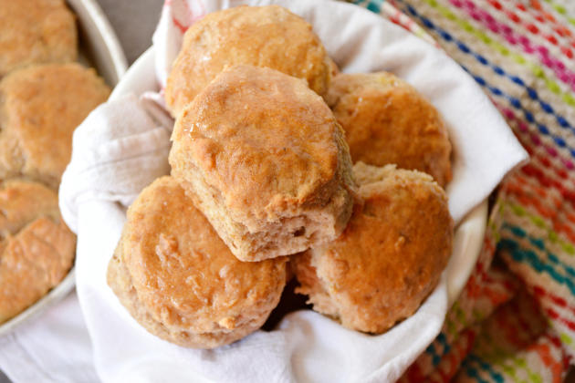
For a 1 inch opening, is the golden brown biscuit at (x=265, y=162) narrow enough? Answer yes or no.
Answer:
No
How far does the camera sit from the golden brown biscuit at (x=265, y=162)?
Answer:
306 millimetres, roughly.
